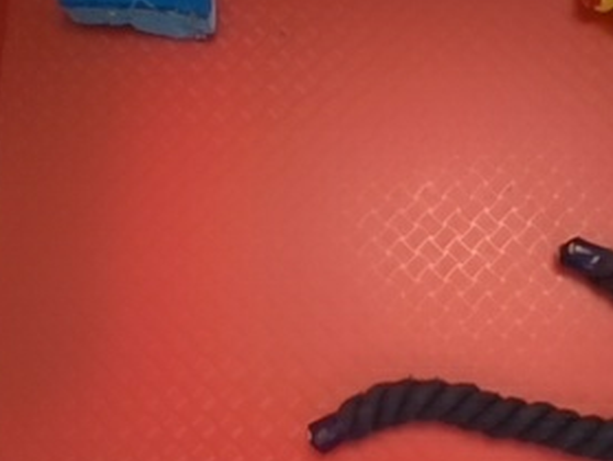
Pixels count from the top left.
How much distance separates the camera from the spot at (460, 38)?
12.6 in.
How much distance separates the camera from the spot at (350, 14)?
13.0 in.
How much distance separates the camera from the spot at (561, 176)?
11.7 in.
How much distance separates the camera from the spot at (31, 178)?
13.1 in.
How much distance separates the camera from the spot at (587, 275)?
11.0 in.
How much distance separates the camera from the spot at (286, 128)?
12.6 in.
